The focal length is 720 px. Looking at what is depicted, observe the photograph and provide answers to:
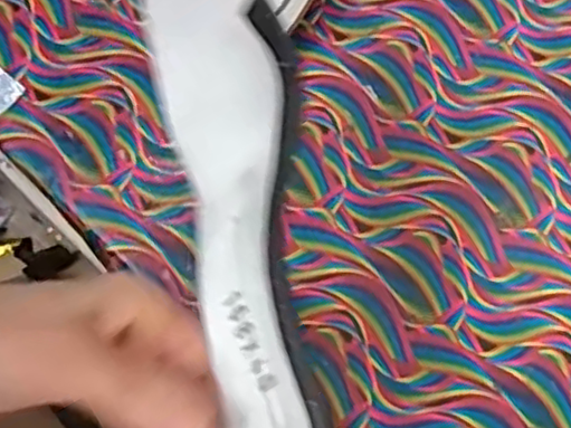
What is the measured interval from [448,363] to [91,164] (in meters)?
0.246

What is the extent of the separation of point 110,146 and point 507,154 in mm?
247

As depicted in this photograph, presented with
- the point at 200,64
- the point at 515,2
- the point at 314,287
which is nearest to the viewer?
the point at 200,64

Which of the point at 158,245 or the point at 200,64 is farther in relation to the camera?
the point at 158,245

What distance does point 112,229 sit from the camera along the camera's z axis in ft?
1.454

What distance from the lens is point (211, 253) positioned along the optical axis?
1.016 ft

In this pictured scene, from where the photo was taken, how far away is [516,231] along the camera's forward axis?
1.393 ft

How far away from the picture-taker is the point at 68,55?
0.485 meters

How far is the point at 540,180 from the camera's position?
43.5 cm

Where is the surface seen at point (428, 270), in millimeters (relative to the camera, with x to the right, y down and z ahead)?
(86, 34, 424)

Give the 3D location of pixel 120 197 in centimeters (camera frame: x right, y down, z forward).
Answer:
(-9.8, -1.0, 45.1)

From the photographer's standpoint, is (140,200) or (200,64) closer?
(200,64)

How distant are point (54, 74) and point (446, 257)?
274mm

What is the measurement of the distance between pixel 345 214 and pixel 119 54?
17.8 cm

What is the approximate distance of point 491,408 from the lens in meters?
0.396

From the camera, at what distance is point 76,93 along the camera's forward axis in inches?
18.72

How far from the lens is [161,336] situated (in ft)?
1.008

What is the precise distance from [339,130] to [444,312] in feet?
0.427

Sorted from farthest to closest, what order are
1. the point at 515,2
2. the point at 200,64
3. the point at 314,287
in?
the point at 515,2 > the point at 314,287 > the point at 200,64

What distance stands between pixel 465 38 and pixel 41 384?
0.333m

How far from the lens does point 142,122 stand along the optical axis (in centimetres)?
46.9

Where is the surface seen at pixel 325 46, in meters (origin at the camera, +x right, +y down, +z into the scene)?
(0.028, -0.109, 0.475)
